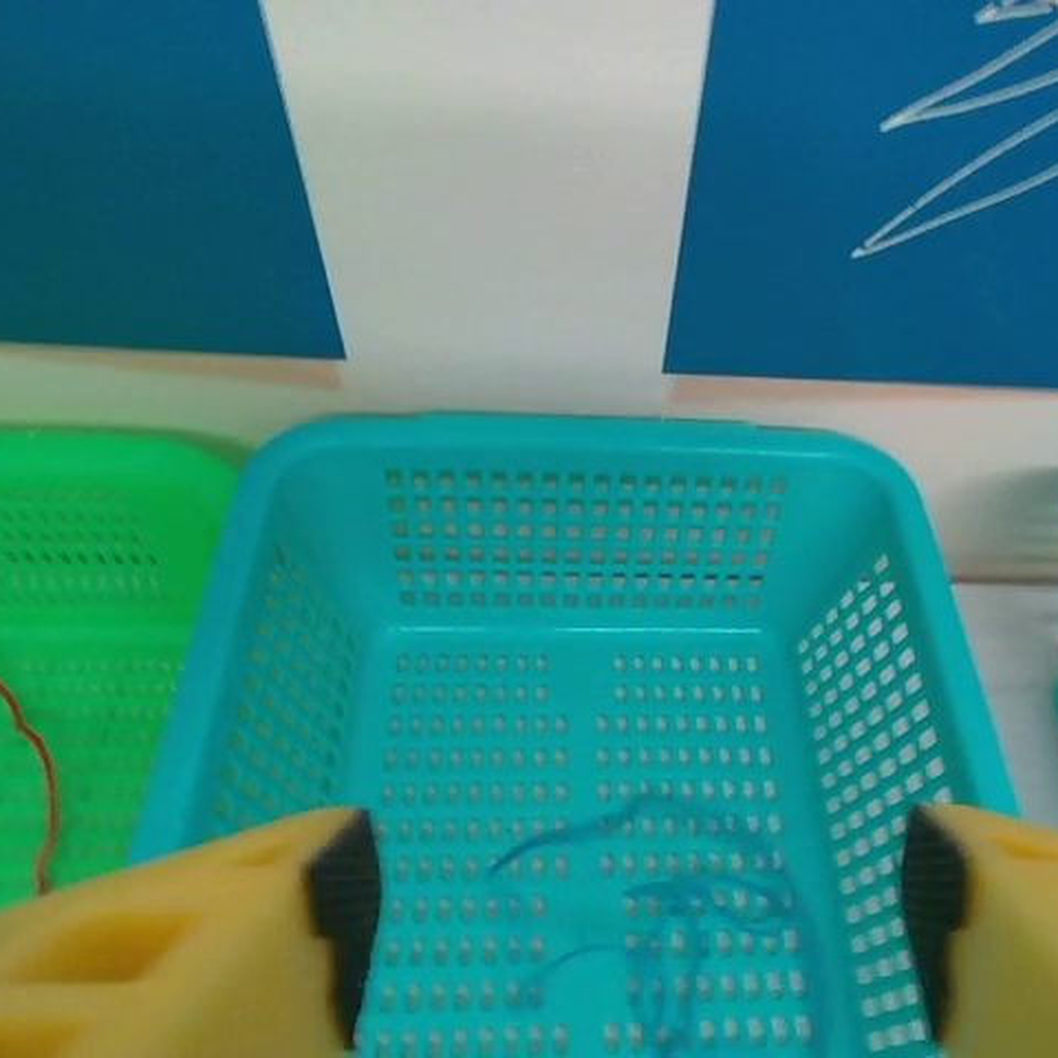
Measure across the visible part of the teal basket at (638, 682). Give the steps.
Physical span ≈ 26.0 cm
Edges: (169, 734), (995, 739)
Span in the image = sqrt((995 - 169)^2 + (739 - 734)^2) = 826 px
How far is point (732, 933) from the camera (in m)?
0.333
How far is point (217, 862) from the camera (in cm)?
7.8
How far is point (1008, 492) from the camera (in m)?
0.407
